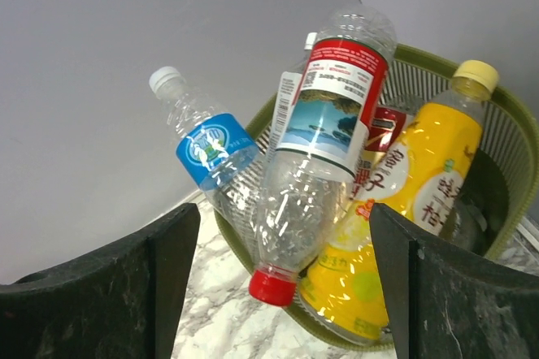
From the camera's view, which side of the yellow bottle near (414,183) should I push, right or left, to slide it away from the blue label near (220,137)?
left
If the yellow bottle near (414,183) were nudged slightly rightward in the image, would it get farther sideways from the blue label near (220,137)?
yes
